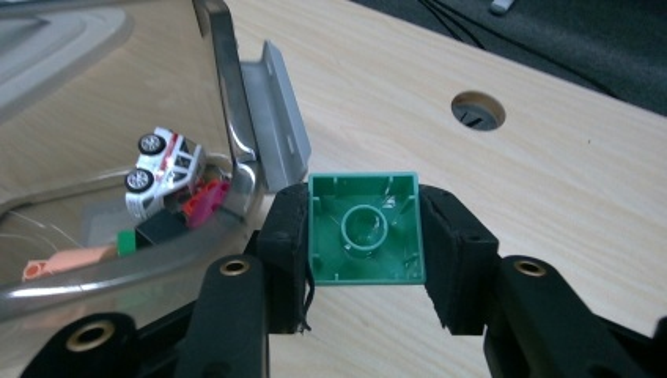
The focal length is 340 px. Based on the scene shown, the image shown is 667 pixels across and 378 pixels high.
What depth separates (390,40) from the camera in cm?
36.3

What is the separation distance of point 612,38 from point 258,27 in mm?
1605

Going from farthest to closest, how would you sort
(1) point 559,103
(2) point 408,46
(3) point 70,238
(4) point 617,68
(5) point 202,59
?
(4) point 617,68
(2) point 408,46
(1) point 559,103
(3) point 70,238
(5) point 202,59

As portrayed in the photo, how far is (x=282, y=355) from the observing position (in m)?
0.21

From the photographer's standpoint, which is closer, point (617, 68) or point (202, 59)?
point (202, 59)

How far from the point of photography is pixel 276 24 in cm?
37.3

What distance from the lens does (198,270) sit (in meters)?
0.11

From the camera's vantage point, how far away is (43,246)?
0.795 feet

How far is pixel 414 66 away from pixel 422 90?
0.109 feet

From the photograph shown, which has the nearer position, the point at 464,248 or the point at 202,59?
the point at 464,248

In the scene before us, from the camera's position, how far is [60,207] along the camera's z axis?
10.14 inches

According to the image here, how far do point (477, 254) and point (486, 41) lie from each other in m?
1.50

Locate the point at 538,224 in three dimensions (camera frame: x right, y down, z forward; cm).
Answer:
(15.6, 2.7, 25.8)

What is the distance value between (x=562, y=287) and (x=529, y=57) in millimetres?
1505

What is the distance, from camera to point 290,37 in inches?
14.32

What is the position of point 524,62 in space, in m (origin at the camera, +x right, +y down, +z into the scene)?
(0.720, -0.475, 1.276)

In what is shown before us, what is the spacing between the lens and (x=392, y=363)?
0.21 metres

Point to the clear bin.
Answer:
(228, 142)
